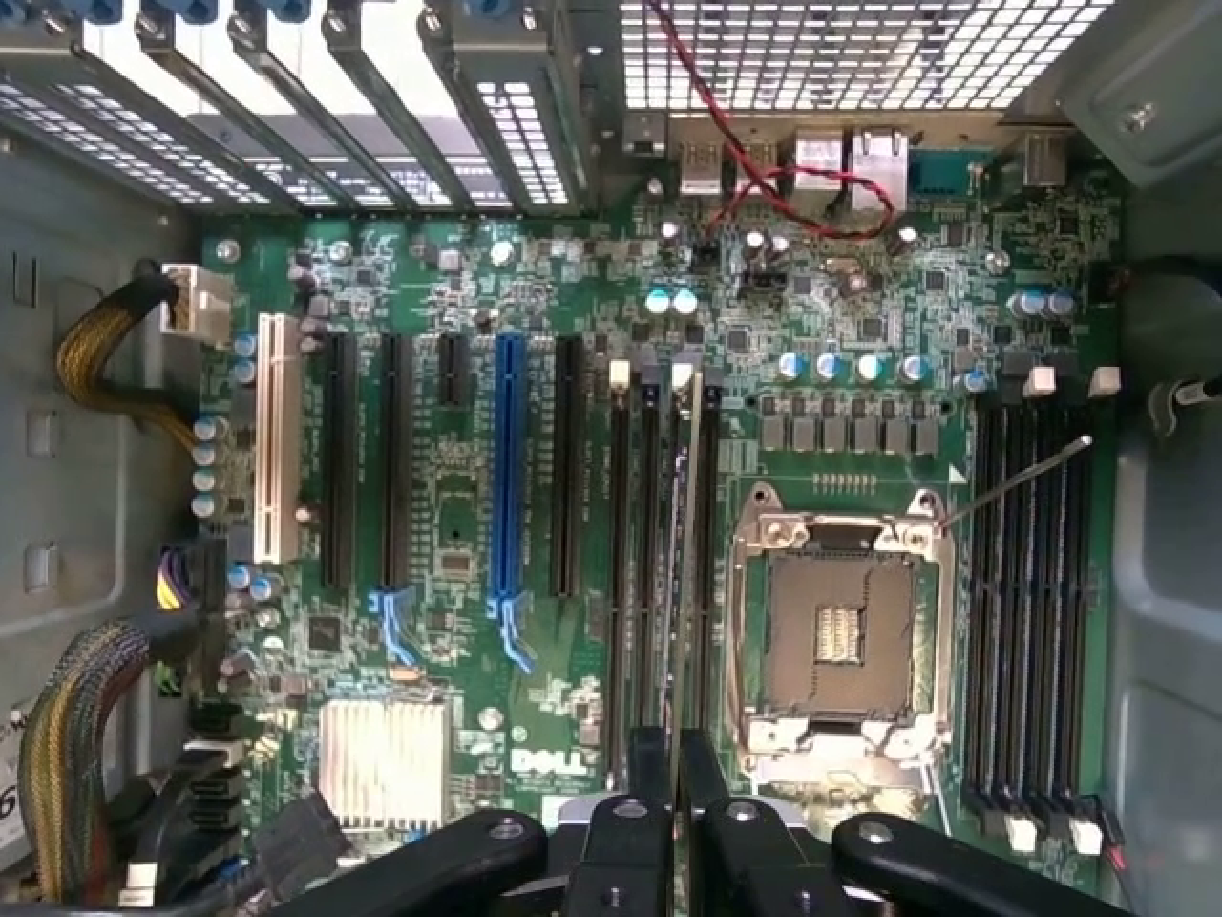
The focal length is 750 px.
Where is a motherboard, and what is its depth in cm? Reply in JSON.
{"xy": [548, 486], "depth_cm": 26.7}
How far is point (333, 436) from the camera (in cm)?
26.2
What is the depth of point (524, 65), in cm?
16.2
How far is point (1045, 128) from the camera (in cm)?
22.8
